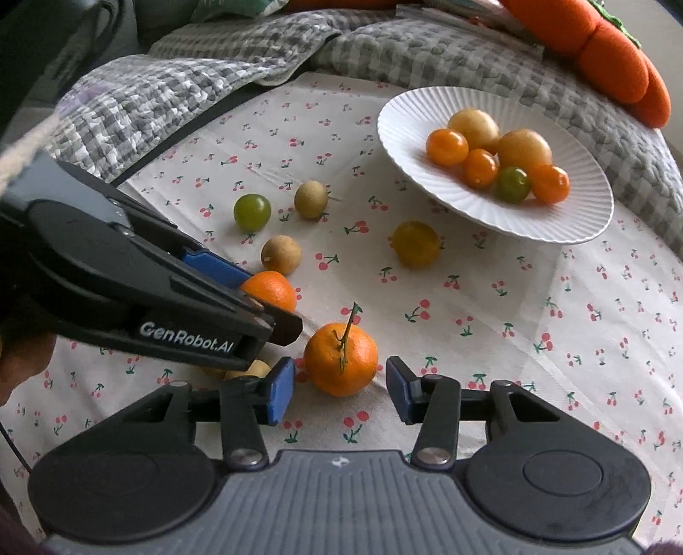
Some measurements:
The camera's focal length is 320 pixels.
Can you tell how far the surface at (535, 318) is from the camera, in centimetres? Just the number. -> 18.2
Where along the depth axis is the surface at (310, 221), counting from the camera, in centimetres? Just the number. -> 23.0
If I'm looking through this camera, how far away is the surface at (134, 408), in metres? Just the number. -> 0.067
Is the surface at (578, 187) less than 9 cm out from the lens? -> No
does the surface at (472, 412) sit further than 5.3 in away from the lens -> No
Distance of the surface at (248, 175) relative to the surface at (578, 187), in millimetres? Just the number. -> 293
